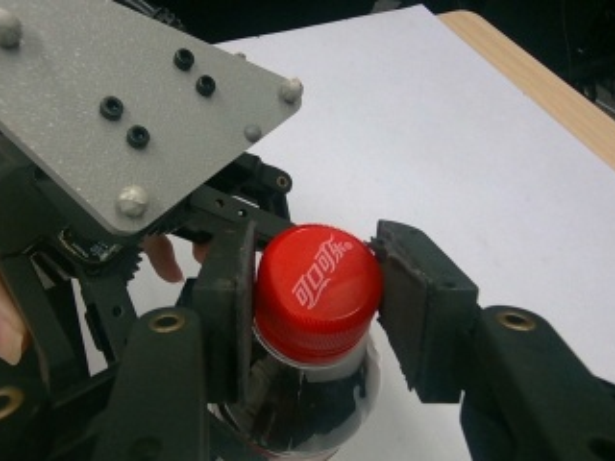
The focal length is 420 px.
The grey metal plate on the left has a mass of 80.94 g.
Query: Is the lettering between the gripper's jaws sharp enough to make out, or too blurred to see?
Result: Sharp enough to make out
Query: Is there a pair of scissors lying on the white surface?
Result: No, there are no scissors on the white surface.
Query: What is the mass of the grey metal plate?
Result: 80.94 g
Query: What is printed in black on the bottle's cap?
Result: The printing on the cap is white, not black.
Query: From the viewpoint of this shot, is the red cap near (316, 291) under 5 cm away? (Y/N)
Result: N
